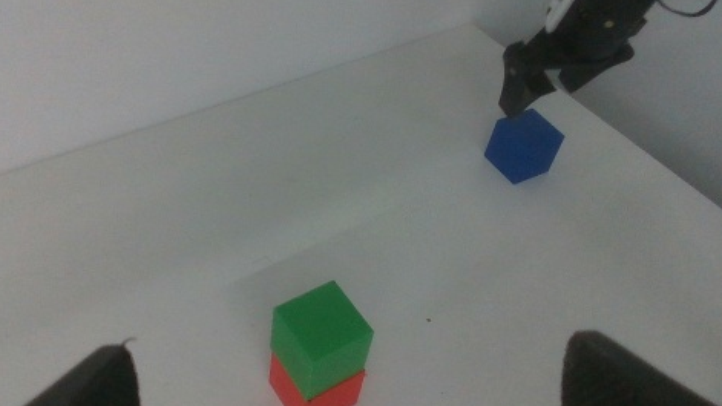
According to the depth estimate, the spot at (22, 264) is 582 millimeters from the camera.
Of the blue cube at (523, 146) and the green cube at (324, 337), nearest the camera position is the green cube.
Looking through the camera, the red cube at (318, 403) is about 483 millimeters away.
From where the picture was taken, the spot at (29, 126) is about 633 millimeters away.
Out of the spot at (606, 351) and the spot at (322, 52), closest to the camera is the spot at (606, 351).
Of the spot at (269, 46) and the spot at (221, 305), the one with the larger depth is the spot at (269, 46).
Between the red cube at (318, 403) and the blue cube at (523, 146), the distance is 346 millimeters.
